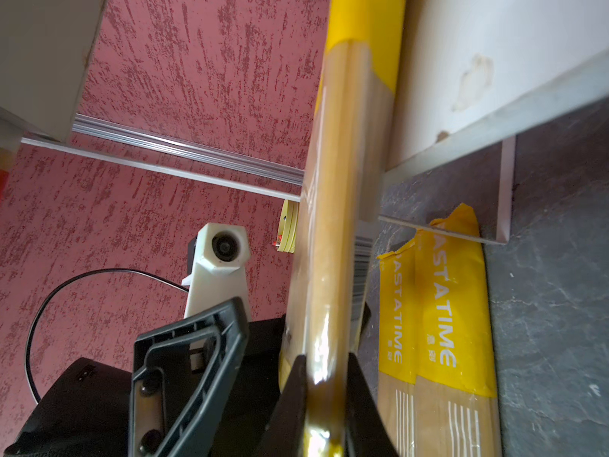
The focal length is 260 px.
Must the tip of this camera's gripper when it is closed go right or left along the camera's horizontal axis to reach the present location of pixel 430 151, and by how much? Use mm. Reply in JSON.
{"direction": "right", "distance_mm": 34}

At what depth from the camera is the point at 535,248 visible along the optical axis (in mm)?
188

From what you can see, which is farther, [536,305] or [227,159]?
[227,159]

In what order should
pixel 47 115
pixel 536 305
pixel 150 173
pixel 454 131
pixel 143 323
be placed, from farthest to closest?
pixel 150 173
pixel 143 323
pixel 536 305
pixel 47 115
pixel 454 131

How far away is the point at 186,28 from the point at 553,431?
2.105 feet

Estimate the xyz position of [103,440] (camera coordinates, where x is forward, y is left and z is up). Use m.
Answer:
(0.168, 0.123, -0.121)

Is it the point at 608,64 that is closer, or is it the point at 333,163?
the point at 608,64

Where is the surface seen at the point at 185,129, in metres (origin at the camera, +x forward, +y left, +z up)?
(0.700, 0.314, 0.245)

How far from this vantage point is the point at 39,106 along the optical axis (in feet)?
0.444

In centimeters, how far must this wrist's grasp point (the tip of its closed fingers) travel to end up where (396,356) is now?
24.7

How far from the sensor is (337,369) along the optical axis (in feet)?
0.237

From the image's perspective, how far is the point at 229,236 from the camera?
0.200m

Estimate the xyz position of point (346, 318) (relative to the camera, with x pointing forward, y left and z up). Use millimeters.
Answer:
(73, -12, -24)

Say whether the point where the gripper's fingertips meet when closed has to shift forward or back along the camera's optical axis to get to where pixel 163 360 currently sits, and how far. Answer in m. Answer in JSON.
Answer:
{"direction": "forward", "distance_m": 0.030}

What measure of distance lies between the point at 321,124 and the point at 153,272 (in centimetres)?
70.0

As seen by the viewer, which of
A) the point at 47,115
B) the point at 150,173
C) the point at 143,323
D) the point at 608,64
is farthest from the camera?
the point at 150,173

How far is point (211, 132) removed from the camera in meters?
0.695

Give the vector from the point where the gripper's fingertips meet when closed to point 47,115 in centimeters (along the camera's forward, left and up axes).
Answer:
(4.5, 14.0, 10.4)

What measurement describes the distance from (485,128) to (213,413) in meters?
0.121

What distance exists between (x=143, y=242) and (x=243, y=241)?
0.587 metres

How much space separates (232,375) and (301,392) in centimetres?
2.9

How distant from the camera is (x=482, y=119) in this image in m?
0.059

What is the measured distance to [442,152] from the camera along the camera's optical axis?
0.256 ft

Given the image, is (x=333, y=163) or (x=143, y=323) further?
(x=143, y=323)

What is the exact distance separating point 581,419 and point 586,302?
2.60 inches

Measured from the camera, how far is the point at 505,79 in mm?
54

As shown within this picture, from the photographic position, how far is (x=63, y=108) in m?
0.150
